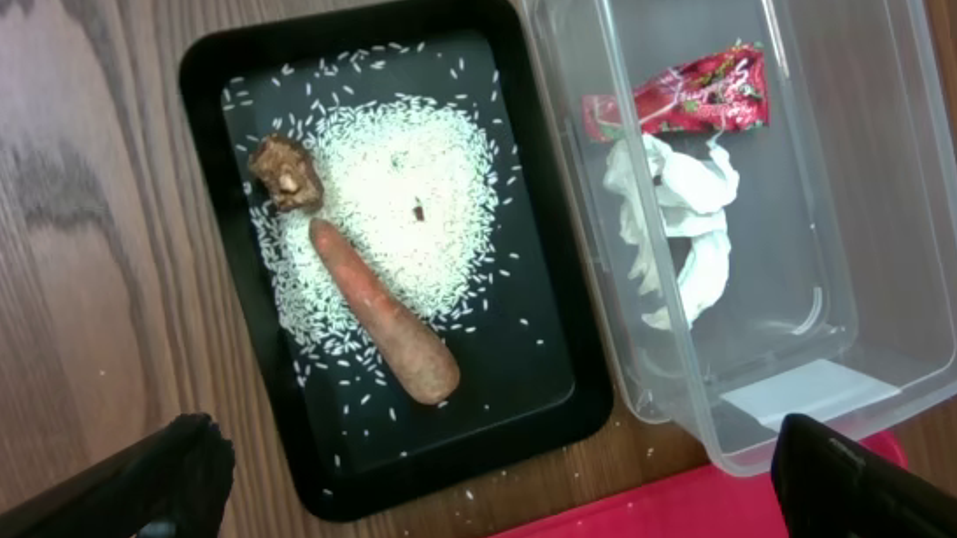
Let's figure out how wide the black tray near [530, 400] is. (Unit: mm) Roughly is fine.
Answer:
197 mm
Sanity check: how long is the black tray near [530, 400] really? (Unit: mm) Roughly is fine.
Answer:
279 mm
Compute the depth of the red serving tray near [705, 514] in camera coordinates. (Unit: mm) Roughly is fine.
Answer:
399 mm
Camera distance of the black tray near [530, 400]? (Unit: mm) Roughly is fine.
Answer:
372 mm
